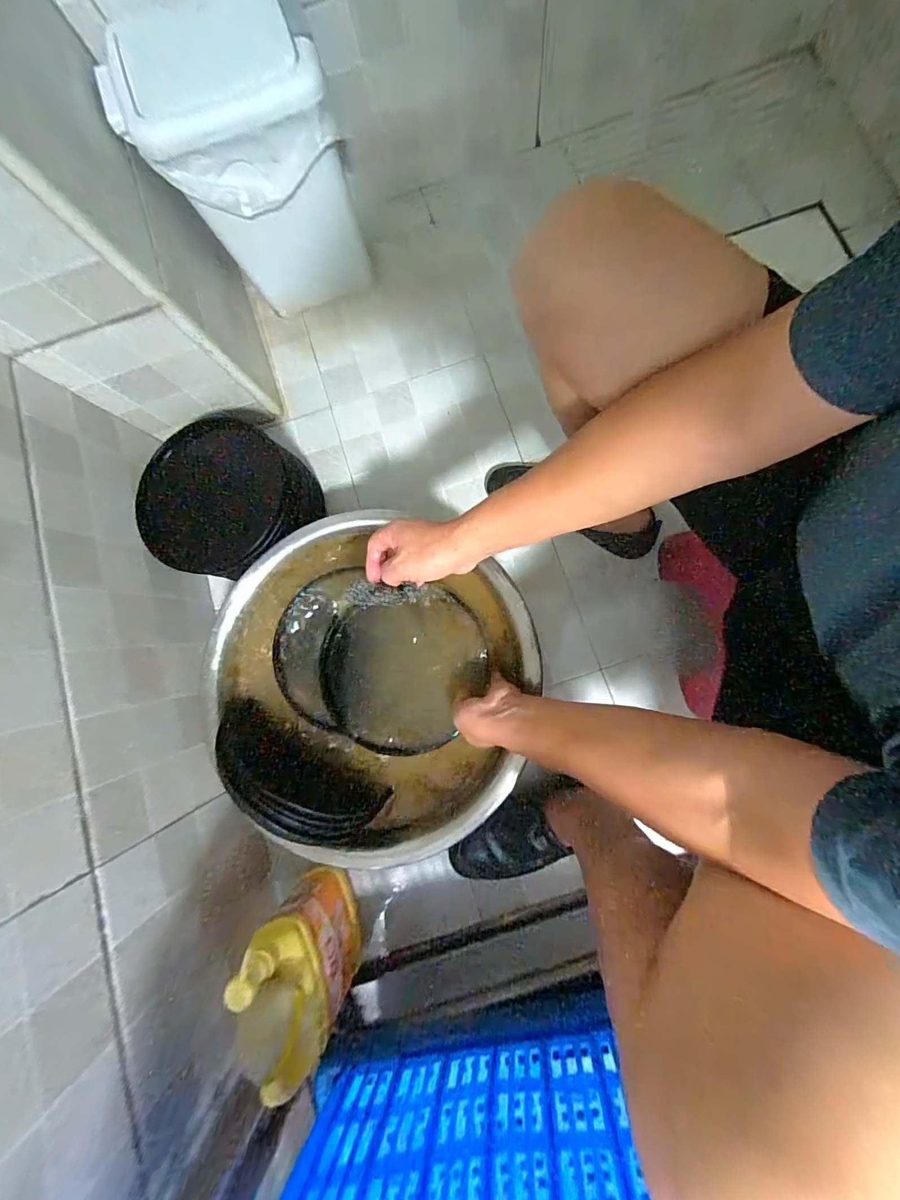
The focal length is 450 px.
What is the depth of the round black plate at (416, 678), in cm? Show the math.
Edges: (406, 586), (406, 755)
Physical size ≈ 23.2 cm
Size in pixels = 755 - 586 = 169 px
Depth = focal length · physical size / size in pixels = 450 · 23.2 / 169 = 61.8 cm
